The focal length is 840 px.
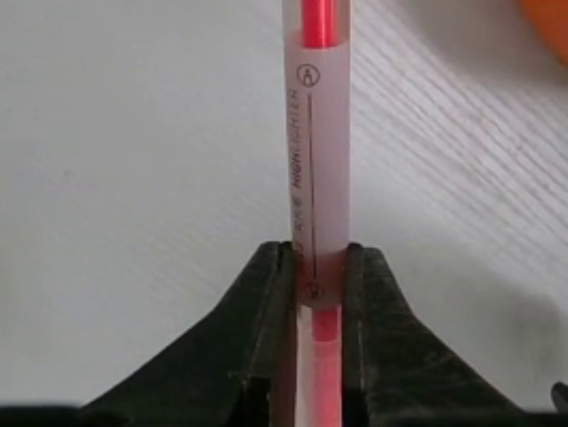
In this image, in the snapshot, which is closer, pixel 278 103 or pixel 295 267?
pixel 295 267

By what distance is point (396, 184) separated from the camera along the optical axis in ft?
1.091

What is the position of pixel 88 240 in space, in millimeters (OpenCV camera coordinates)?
(-69, 9, 309)

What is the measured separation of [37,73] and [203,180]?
0.069 metres

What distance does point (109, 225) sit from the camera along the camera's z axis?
0.310m

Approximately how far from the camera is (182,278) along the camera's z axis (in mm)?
318

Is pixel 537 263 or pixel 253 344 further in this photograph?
pixel 537 263

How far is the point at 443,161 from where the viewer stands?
1.101 ft

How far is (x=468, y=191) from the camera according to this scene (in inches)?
13.40

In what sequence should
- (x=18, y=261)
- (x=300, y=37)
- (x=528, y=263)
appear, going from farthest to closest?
1. (x=528, y=263)
2. (x=18, y=261)
3. (x=300, y=37)

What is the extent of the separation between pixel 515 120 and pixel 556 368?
0.364 ft

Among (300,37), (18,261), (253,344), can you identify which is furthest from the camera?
(18,261)

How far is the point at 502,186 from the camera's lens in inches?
13.53

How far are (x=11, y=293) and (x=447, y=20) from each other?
0.194 m

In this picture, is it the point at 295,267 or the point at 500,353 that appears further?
the point at 500,353

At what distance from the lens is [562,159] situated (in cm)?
34.8

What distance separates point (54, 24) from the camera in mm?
296

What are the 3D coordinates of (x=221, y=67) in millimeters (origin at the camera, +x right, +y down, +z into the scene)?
(-23, -54, 311)

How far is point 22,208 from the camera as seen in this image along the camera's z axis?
11.89 inches

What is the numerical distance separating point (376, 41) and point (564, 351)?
159 millimetres

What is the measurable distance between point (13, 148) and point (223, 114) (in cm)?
7.4

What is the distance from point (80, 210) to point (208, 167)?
48 mm

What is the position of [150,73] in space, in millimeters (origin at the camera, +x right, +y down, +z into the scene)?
(-48, -51, 305)
